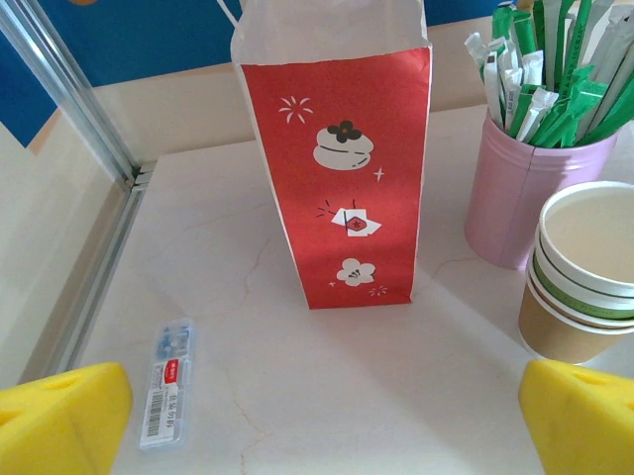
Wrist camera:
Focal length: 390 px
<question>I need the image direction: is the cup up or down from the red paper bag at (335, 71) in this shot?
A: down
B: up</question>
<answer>A</answer>
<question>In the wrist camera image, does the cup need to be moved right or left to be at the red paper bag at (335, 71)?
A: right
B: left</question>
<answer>B</answer>
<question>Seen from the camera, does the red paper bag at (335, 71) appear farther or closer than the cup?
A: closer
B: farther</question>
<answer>A</answer>
